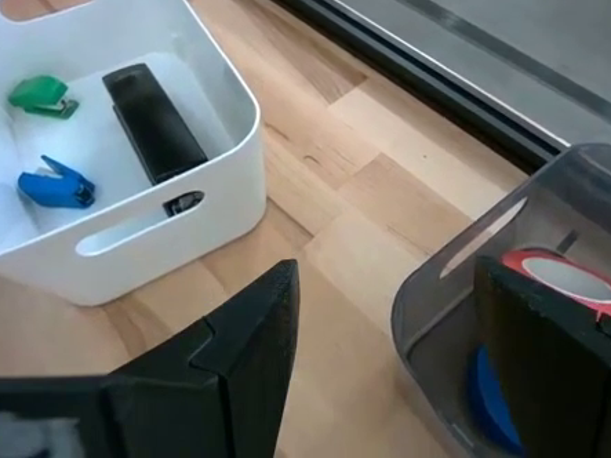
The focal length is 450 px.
**Question:** If this photo were flipped vertically, would the tape appear on the right or left side of the gripper?
**Answer:** right

**Question:** Gripper yanks the tape sideways, camera view: which way does it go, left or right?
**Answer:** left

**Question:** If we cropped this photo down to only its right half, would the part of the white bin at 84,253 still be in it?
**Answer:** no

